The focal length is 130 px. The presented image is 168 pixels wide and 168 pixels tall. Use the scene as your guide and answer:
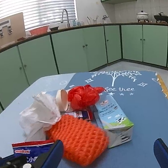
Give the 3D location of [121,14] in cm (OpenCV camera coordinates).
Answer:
(78.3, -169.6, 256.5)

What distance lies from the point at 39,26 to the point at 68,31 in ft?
2.110

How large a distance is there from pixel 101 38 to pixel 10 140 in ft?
6.521

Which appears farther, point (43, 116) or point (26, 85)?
point (26, 85)

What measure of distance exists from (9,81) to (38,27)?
1.040 m

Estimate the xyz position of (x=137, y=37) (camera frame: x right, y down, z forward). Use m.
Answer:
(0.885, -0.865, 1.967)

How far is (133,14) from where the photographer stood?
2.322 m

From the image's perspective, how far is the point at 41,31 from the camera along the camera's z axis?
142.5 centimetres

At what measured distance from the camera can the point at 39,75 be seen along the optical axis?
4.999 ft

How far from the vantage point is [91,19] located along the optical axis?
2.354m

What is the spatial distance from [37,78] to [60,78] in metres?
1.096

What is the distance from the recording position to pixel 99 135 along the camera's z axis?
0.173 metres

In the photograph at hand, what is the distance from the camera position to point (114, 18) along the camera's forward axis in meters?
2.708

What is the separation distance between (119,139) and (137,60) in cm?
223.1

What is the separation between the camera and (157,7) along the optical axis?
1828mm

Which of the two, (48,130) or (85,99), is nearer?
(48,130)

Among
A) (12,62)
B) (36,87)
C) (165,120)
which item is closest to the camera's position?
(165,120)

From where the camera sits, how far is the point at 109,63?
7.281ft

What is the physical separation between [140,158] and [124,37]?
2.369 meters

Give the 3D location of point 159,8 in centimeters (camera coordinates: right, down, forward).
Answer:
(133.1, -157.6, 178.5)

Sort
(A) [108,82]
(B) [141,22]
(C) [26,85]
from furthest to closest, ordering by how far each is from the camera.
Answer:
(B) [141,22] > (C) [26,85] > (A) [108,82]

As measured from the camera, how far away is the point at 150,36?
1.756 m

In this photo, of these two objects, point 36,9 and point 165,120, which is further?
point 36,9
